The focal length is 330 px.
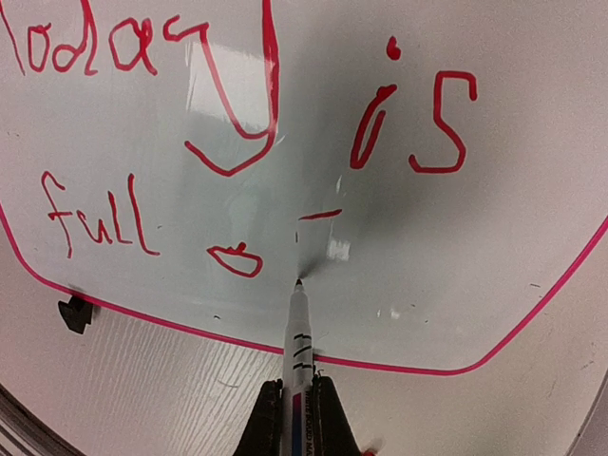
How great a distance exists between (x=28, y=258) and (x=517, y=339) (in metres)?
0.397

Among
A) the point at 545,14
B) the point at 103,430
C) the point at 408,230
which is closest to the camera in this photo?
the point at 545,14

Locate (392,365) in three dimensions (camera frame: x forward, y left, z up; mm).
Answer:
(205, -66, -96)

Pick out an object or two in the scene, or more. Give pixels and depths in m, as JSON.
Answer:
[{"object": "marker", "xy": [297, 328], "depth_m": 0.118}]

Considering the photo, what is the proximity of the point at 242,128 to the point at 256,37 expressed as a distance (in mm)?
34

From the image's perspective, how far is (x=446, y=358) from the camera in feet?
0.647

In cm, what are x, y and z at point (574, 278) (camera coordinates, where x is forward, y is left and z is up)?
(23.6, -26.8, -5.1)

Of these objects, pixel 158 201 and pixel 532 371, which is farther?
pixel 532 371

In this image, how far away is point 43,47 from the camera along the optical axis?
0.096 metres

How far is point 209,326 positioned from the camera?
7.64 inches

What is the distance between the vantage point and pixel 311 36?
3.68 inches

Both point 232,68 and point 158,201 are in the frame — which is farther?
point 158,201

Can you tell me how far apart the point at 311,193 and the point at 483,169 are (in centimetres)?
7.0

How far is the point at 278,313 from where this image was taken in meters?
0.178

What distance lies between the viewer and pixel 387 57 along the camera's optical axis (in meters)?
0.095

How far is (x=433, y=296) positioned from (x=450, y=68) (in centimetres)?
11.3

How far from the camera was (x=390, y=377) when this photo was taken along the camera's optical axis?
223mm

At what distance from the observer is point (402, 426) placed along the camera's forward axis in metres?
0.219
